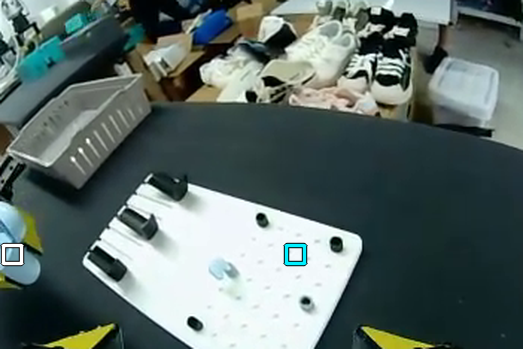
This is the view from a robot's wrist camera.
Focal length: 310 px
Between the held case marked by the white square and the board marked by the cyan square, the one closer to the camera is the held case.
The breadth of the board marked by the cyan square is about 15.9 cm.
